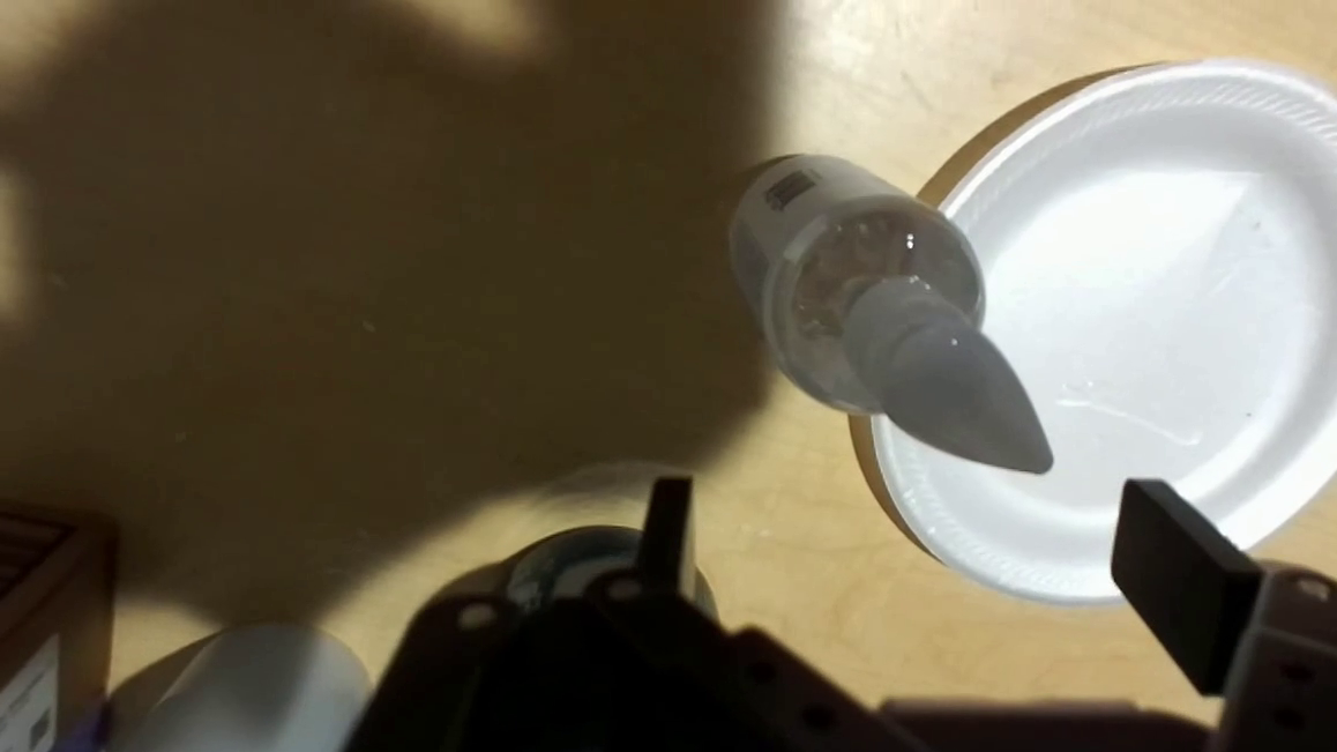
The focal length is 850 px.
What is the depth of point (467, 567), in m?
0.34
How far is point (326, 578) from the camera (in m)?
0.33
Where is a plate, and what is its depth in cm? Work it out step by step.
Pixel: (1187, 215)
Edges: (1070, 602), (1243, 61)
Span in the image = sqrt((1243 - 1070)**2 + (602 - 61)**2) = 568 px
Actual span ~ 21.7 cm
Distance from the camera = focal length * actual span / span in the image = 850 * 21.7 / 568 = 32.5 cm
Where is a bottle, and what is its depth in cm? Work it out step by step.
Pixel: (854, 263)
Edges: (788, 375), (982, 283)
Span in the image = sqrt((982 - 788)**2 + (375 - 283)**2) = 215 px
Actual span ~ 5.3 cm
Distance from the camera = focal length * actual span / span in the image = 850 * 5.3 / 215 = 21.0 cm
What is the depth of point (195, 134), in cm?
26.3
